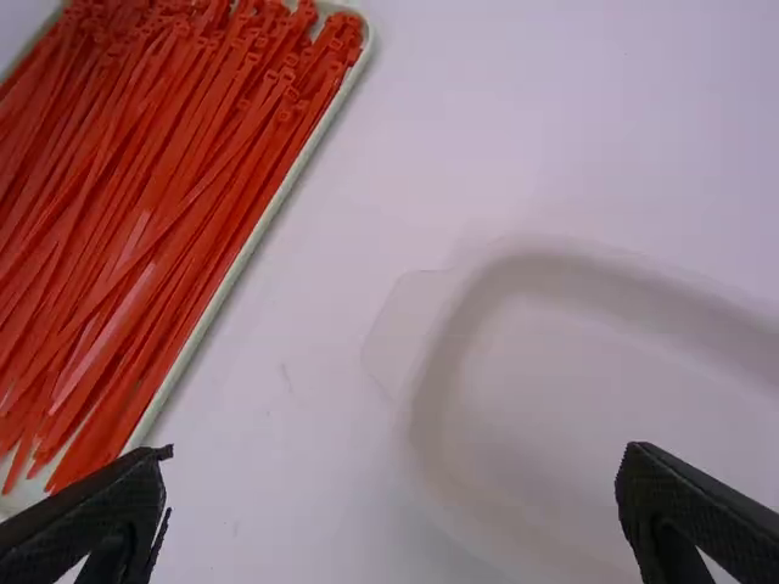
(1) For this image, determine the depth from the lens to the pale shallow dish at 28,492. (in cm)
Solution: 25.8 cm
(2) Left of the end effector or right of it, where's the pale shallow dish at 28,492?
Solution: left
